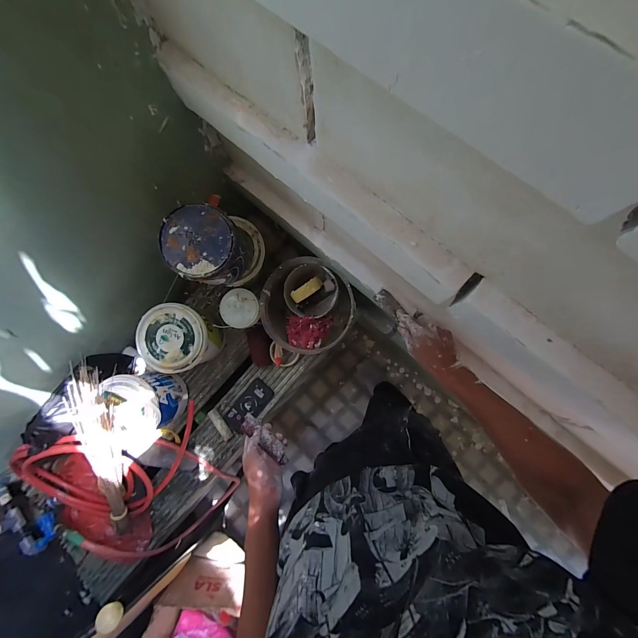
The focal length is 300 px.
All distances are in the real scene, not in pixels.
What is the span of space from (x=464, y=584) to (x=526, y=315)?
29.4 cm

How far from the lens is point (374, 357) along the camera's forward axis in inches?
56.46

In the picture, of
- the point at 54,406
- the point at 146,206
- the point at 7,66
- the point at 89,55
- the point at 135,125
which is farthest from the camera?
the point at 54,406

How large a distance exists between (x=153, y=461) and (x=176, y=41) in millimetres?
995

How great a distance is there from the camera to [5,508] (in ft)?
2.632

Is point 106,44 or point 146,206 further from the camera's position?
point 146,206

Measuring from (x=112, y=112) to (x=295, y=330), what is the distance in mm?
567

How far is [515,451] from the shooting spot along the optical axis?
0.418 metres

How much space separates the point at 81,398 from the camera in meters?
0.659

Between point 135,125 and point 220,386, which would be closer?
point 135,125

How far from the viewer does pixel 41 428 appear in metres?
0.750

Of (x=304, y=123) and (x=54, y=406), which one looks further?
(x=54, y=406)

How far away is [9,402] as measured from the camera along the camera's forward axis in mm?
727

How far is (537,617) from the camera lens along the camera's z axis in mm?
189

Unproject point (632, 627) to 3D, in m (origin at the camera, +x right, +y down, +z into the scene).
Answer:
(0.170, 0.167, 0.164)

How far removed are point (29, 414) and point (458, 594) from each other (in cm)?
103.4

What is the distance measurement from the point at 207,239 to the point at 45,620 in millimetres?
1069

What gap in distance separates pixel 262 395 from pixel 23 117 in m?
0.763

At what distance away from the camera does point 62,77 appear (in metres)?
0.388

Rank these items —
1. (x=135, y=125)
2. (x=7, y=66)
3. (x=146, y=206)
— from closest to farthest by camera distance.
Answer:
1. (x=7, y=66)
2. (x=135, y=125)
3. (x=146, y=206)

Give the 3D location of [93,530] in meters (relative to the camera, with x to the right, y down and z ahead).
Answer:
(-0.682, 0.639, 0.896)

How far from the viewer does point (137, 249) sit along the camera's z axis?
0.681 m

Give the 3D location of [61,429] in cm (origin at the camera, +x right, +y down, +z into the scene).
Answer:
(-65.7, 28.0, 75.0)
